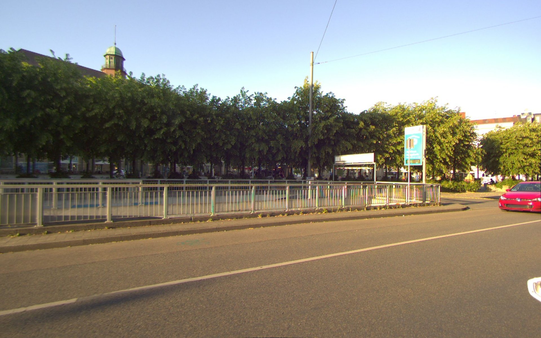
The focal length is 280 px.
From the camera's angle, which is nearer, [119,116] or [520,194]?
[520,194]

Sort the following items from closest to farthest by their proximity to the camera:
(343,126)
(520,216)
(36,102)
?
1. (520,216)
2. (36,102)
3. (343,126)

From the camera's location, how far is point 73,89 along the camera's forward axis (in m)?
16.2

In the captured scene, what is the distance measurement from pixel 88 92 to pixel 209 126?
24.2 feet

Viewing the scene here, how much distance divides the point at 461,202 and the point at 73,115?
23068 mm

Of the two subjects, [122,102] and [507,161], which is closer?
[122,102]

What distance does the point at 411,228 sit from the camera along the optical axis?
25.7 feet

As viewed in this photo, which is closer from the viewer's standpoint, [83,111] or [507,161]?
[83,111]

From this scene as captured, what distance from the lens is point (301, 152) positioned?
2187 cm

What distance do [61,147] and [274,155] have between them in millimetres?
13170

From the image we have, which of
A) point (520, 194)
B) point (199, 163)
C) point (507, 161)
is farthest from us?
point (507, 161)

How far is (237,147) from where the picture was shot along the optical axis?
69.8 ft

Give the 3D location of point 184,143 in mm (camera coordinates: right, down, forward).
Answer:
(-5922, -1777, 18737)

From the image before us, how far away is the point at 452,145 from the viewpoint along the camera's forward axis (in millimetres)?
25230

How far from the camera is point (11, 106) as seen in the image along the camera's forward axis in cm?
1388

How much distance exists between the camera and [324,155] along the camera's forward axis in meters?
22.1

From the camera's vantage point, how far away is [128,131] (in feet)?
58.6

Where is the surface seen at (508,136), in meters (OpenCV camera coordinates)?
(24.20, -3.39, 28.48)

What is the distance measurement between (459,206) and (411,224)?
7477 mm

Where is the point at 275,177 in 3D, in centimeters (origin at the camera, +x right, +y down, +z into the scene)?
(21, 47, 2306)

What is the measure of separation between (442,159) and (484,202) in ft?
33.8

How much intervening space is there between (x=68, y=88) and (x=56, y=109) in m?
1.57

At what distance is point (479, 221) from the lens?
916cm
